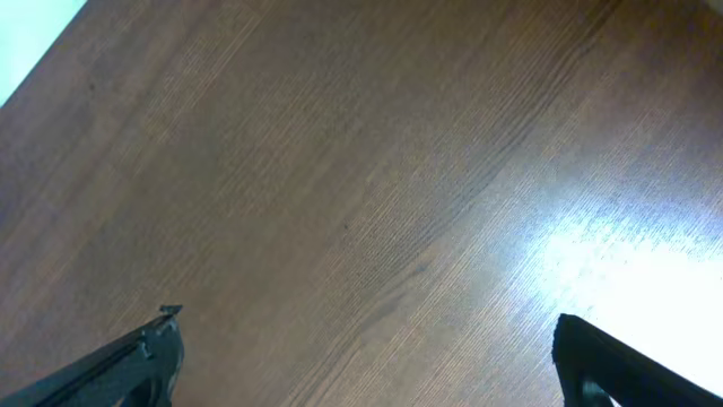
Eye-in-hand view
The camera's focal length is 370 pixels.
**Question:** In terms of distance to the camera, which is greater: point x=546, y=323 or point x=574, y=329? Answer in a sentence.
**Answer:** In this photo, of point x=546, y=323 and point x=574, y=329, the more distant one is point x=546, y=323.

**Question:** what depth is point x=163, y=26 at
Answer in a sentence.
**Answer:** In camera coordinates, point x=163, y=26 has a depth of 35.7cm.

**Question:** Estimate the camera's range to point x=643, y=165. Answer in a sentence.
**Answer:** The camera is separated from point x=643, y=165 by 35.4cm.

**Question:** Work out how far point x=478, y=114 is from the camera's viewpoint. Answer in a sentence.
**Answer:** From the look of it, point x=478, y=114 is 35.5cm from the camera.

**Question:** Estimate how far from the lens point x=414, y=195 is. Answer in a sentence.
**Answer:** Point x=414, y=195 lies at roughly 35.4cm from the camera.

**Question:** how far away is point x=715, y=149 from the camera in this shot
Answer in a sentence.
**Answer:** The distance from the camera to point x=715, y=149 is 35.5cm.

